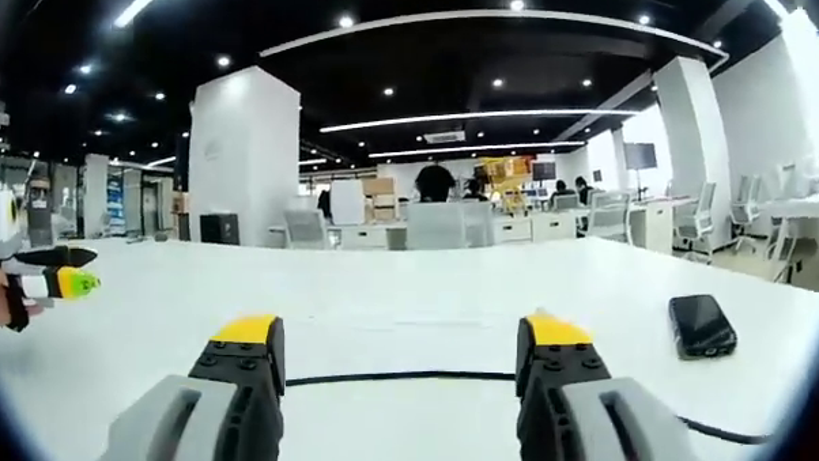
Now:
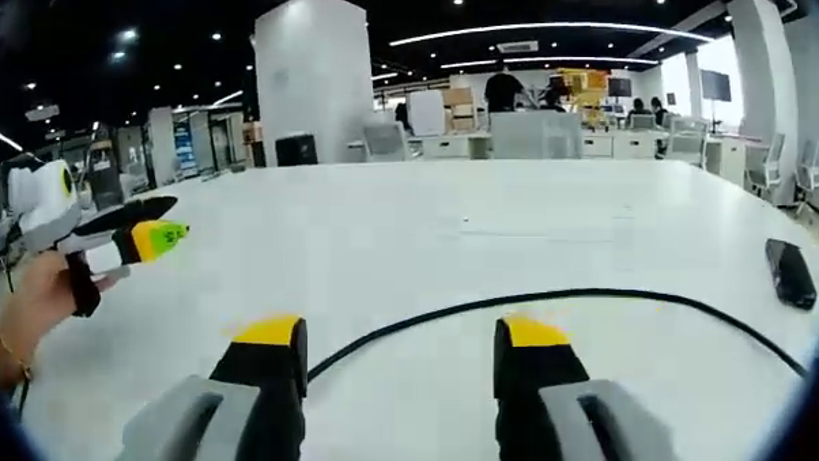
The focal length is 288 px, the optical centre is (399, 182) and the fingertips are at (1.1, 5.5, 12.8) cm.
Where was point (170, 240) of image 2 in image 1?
[86, 287]
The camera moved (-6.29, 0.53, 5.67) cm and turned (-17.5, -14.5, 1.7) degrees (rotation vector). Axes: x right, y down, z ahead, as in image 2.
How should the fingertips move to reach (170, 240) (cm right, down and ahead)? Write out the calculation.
In image 1: (86, 287)
Lens distortion: too large to triangulate
Depth ≈ 16.4 cm
Right of the camera ≈ -17.3 cm
Down from the camera ≈ 4.4 cm
From the fingertips = (right, down, depth) − fingertips = (-17.3, 4.4, 16.4) − (1.1, 5.5, 12.8) = (-18.4, -1.1, 3.6) cm
Between the fingers? no
